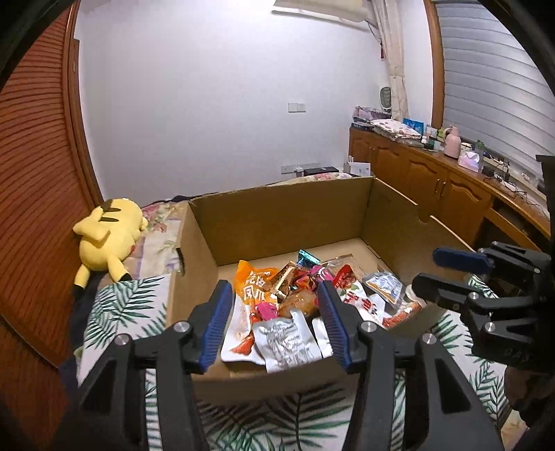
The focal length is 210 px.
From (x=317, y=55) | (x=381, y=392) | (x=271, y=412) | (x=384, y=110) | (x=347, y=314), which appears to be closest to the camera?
(x=381, y=392)

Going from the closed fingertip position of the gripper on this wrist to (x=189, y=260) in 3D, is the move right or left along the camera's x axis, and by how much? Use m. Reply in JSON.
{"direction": "left", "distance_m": 0.091}

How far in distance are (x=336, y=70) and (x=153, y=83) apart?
65.19 inches

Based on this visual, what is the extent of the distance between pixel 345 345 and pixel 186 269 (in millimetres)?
167

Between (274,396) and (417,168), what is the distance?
1650 mm

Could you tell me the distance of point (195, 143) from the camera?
164.2 centimetres

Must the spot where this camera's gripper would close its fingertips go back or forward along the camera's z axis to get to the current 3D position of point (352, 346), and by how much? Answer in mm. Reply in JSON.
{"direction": "back", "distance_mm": 62}

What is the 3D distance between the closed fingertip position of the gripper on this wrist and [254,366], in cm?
13.4

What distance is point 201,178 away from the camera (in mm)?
1840

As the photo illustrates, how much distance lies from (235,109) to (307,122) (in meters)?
0.69

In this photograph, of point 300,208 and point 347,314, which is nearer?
point 347,314

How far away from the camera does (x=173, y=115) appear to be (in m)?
1.44

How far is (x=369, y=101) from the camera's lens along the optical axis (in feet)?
6.00

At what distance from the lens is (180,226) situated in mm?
220

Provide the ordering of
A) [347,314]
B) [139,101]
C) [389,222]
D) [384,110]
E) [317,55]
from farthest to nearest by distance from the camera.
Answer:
1. [384,110]
2. [317,55]
3. [139,101]
4. [389,222]
5. [347,314]

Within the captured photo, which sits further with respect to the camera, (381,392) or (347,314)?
(347,314)

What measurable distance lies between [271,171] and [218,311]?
2.02 m

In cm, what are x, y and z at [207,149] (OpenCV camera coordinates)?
(-59.8, -71.2, 170.4)

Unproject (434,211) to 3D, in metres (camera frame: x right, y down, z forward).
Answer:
(1.123, -0.135, 1.204)

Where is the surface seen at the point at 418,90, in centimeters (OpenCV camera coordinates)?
(129.3, -127.5, 128.9)

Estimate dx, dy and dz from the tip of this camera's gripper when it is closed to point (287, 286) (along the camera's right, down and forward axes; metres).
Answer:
(0.015, 0.041, 0.150)

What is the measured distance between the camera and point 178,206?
1.07 m

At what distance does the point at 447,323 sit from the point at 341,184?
10.98 inches

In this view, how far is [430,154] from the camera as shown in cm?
117.3

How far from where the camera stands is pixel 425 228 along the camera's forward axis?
0.24 meters

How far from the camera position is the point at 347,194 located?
1.096 ft

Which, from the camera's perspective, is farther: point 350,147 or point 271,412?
point 350,147
